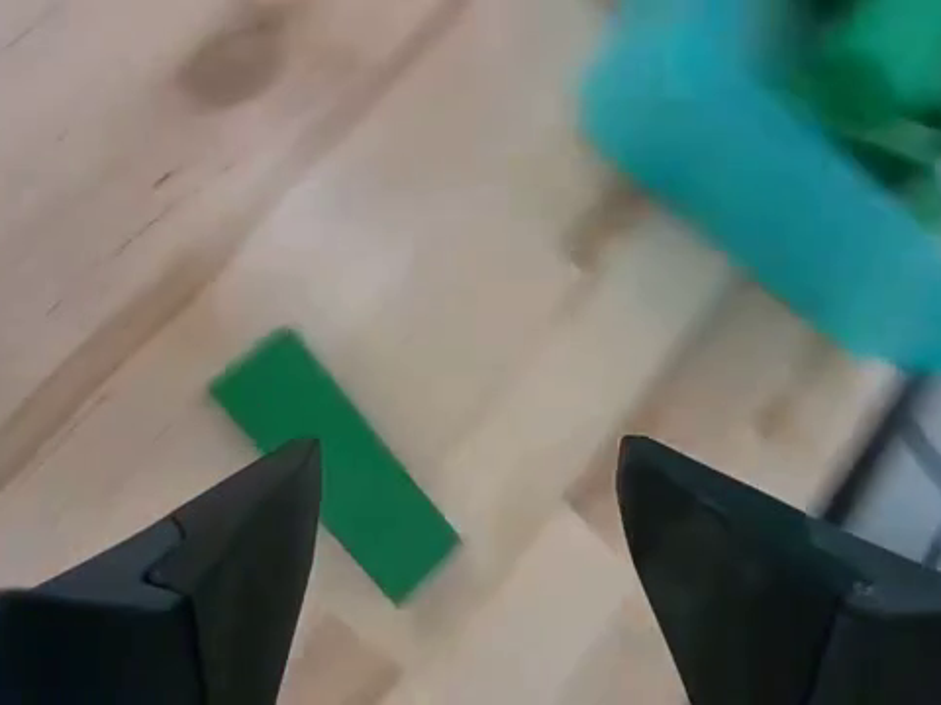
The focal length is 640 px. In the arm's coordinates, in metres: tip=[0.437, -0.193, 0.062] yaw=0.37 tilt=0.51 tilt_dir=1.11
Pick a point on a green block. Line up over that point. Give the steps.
Green block: pixel (338, 461)
Where the gripper would land: (362, 427)
Error right in the image ~ -0.006 m
Error up in the image ~ -0.008 m
Image right, in the arm's axes = (cos(yaw), sin(yaw)) = (cos(0.37), sin(0.37)) = (0.932, 0.362)
Image up, in the arm's axes = (-sin(yaw), cos(yaw)) = (-0.362, 0.932)
Move = error right * image right + error up * image up = -0.006 * (0.932, 0.362) + (-0.008) * (-0.362, 0.932) = (-0.003, -0.010) m
Target = tip + move = (0.437, -0.193) + (-0.003, -0.010) = (0.434, -0.203) m
Length of the move = sqrt((-0.003)**2 + (-0.010)**2) = 0.010 m
Lined up to begin with (within 0.02 m)? 0.010 < 0.02, so yes
